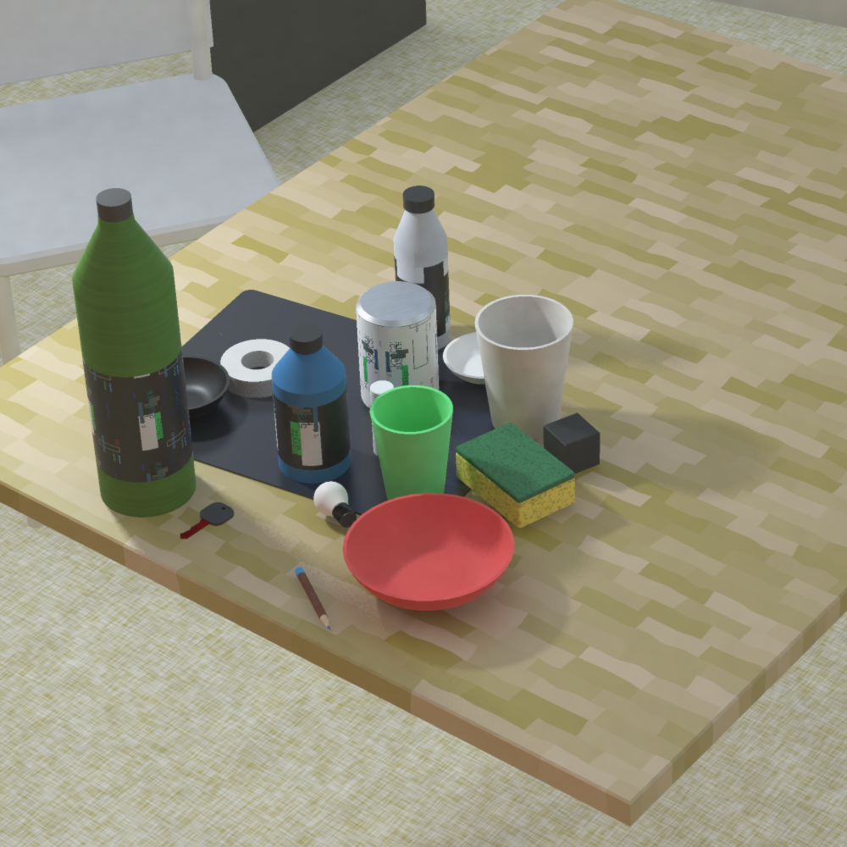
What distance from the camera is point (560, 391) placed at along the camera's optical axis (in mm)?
2497

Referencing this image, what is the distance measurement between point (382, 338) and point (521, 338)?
13.4 cm

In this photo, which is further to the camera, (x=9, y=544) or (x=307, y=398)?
(x=9, y=544)

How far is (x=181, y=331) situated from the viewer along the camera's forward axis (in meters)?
2.682

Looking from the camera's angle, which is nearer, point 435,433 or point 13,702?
point 435,433

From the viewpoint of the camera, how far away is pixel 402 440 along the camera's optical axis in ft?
7.784

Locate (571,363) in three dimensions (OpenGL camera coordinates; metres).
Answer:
(0.143, 0.058, -2.614)

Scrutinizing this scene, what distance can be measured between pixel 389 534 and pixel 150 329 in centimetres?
27.7

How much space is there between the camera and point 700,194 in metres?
2.857

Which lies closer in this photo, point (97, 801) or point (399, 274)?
point (399, 274)

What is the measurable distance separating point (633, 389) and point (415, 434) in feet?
0.978

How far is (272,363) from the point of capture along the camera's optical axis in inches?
102.13

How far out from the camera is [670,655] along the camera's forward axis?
226.7 cm

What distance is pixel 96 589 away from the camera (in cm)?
378.7

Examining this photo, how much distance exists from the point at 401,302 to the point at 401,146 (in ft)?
1.613

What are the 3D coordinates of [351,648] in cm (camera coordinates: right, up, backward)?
(-6.1, -19.0, -228.8)

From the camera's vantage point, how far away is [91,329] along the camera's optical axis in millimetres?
2333

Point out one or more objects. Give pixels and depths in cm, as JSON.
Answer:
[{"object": "pencil", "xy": [312, 595], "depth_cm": 233.4}, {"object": "sponge", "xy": [515, 474], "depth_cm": 241.3}]
